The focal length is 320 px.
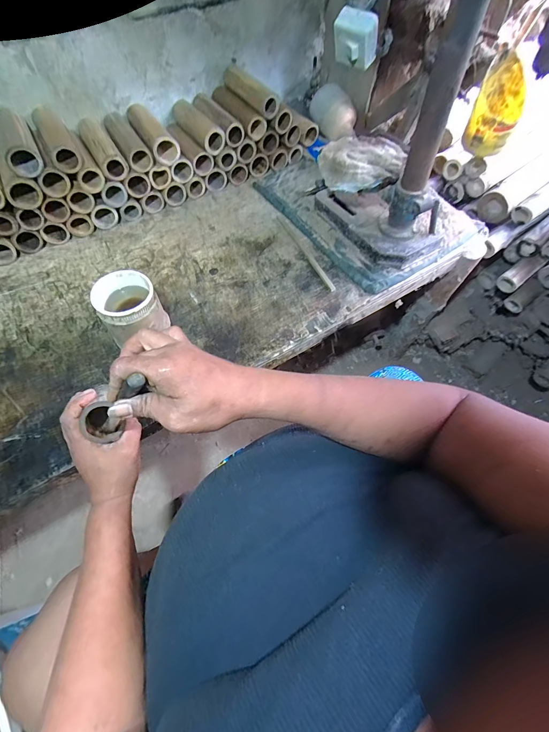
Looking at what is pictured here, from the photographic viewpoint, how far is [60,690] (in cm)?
27.9

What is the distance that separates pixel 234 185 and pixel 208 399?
2.555 ft

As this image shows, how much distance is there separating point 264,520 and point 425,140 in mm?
619

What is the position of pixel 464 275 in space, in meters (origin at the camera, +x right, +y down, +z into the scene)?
(0.438, -0.209, 0.744)

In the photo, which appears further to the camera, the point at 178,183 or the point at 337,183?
the point at 178,183

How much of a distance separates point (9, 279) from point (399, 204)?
825 millimetres

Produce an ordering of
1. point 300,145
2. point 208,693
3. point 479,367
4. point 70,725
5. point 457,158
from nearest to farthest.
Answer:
point 208,693 < point 70,725 < point 457,158 < point 300,145 < point 479,367

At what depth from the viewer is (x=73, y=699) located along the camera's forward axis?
275mm

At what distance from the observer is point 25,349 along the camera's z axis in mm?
614

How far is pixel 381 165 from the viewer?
0.629m

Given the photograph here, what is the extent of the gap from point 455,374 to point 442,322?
0.795ft

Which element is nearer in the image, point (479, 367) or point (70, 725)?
point (70, 725)

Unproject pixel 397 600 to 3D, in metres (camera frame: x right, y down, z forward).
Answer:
(0.077, 0.148, 0.204)

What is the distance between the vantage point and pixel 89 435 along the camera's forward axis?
1.286 feet

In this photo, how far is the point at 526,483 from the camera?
0.228 m

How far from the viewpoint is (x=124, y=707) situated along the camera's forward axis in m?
0.283

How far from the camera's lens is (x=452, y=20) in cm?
41.4

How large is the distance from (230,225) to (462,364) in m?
0.907

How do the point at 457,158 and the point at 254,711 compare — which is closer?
the point at 254,711

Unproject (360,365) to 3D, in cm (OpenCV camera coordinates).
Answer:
(31.5, -0.3, 117.8)

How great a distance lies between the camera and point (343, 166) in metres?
0.640

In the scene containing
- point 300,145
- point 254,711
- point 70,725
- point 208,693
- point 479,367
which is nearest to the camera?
point 254,711

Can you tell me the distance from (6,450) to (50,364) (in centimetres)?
16.0
